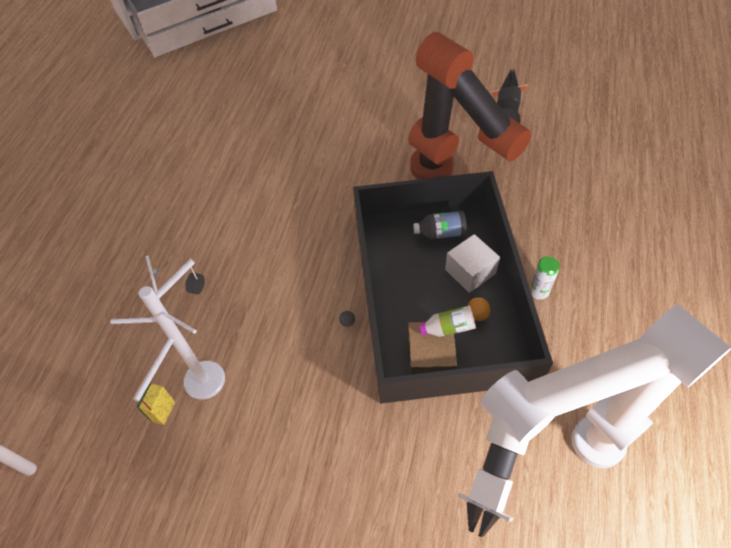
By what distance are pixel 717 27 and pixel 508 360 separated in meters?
1.623

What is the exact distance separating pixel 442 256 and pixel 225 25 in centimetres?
128.2

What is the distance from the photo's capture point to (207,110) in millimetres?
2055

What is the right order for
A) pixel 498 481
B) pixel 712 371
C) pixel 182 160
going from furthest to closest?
pixel 182 160 > pixel 712 371 > pixel 498 481

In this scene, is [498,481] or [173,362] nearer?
[498,481]

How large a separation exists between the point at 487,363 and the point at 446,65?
29.76 inches

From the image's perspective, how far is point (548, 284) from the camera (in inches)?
59.59

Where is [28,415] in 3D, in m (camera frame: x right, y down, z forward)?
(-0.831, 0.348, 1.462)

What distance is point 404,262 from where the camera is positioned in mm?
1662

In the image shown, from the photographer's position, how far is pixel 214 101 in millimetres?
2077

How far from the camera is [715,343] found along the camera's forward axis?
87.2cm

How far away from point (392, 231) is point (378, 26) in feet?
3.259

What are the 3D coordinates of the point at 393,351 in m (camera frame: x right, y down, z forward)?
(0.071, 0.197, 1.513)

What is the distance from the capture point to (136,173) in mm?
1903

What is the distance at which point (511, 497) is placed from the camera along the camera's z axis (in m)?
1.307

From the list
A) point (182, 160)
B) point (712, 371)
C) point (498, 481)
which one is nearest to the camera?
point (498, 481)

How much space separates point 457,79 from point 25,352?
1.340 metres

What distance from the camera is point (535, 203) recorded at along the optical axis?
1764mm

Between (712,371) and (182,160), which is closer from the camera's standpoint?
(712,371)

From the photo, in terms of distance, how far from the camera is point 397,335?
153.7cm

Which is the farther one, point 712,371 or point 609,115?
point 609,115

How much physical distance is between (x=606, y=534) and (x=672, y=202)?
0.988 meters

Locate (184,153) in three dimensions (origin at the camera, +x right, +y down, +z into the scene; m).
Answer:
(-0.594, -0.394, 1.941)
